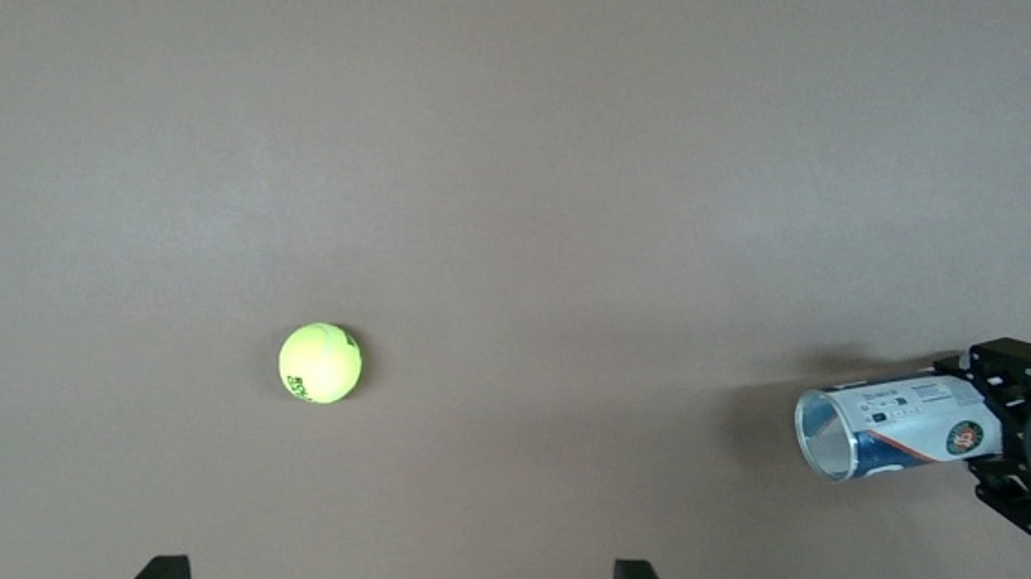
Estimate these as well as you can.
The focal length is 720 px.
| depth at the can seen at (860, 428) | 52.6 centimeters |
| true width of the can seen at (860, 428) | 6.9 centimeters |
